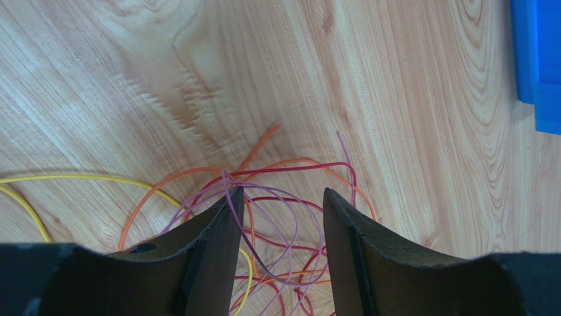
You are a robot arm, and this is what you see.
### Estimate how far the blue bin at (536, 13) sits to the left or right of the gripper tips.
right: 16.6 centimeters

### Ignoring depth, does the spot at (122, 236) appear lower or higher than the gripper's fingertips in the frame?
lower

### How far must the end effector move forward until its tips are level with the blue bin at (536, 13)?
approx. 11.3 centimeters

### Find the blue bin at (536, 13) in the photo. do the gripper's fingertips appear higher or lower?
lower

